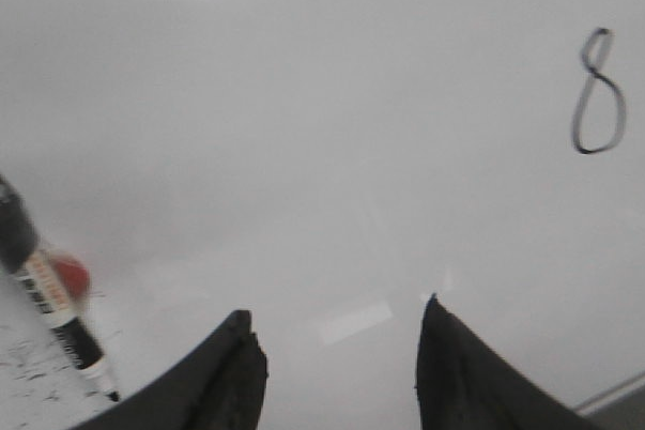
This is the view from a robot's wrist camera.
[request] How far apart are the fingertips and the marker at pixel <25, 261>?
[reply] 20cm in a straight line.
[request] Would the gripper still be short of the whiteboard at pixel <315, 163> after advancing 10cm in the direction it points? Reply YES or NO.
[reply] YES
